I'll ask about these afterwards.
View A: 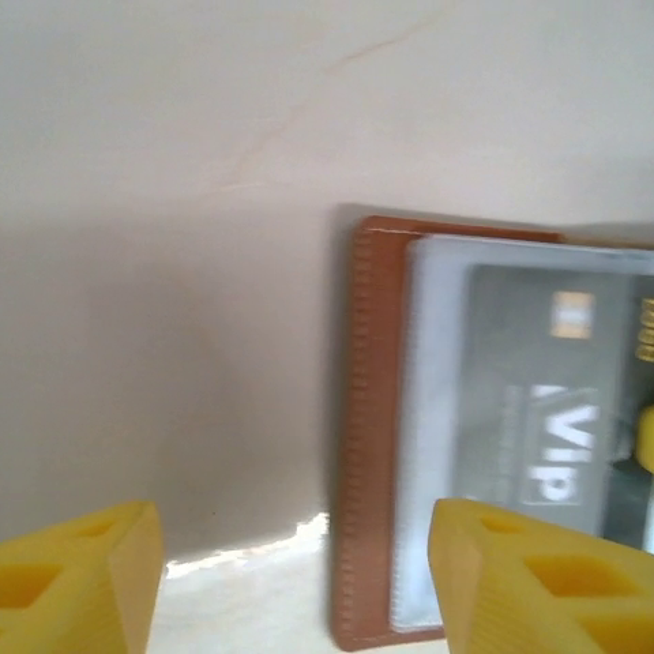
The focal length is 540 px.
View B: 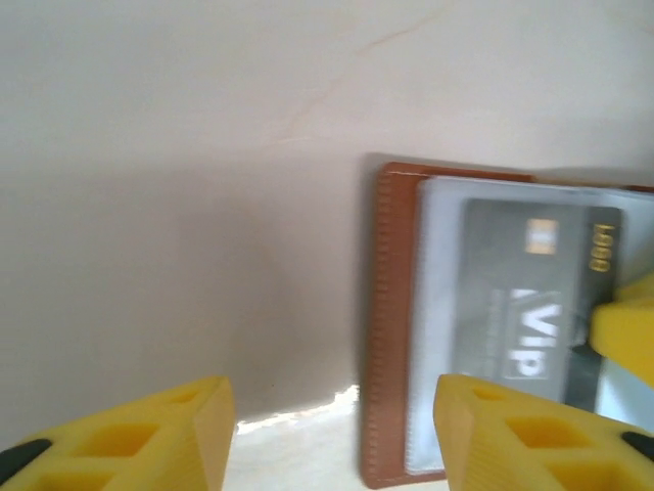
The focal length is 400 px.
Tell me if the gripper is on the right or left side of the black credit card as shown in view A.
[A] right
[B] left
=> B
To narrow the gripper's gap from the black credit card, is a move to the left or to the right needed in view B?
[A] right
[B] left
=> A
